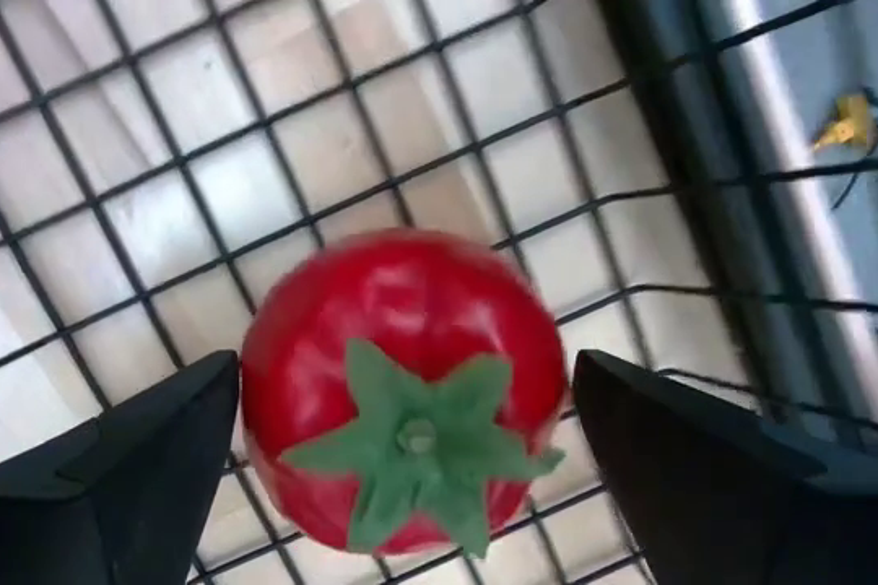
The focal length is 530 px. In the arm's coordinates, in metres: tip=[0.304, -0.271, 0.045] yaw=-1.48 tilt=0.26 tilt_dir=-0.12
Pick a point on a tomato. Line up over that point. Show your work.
Tomato: pixel (407, 382)
Going straight down, the gripper lands at: (419, 377)
Gap right in the image ≈ -0.005 m
Gap up in the image ≈ 0.004 m
Image right, in the arm's axes = (cos(yaw), sin(yaw)) = (cos(-1.48), sin(-1.48)) = (0.091, -0.996)
Image up, in the arm's axes = (-sin(yaw), cos(yaw)) = (0.996, 0.091)
Move = gap right × image right + gap up × image up = -0.005 × (0.091, -0.996) + 0.004 × (0.996, 0.091) = (0.004, 0.005) m
Target = tip + move = (0.304, -0.271) + (0.004, 0.005) = (0.308, -0.266) m
Distance to move = √(0.004² + 0.005²) = 0.006 m
Lined up before the move (within 0.02 m)? 0.006 < 0.02, so yes
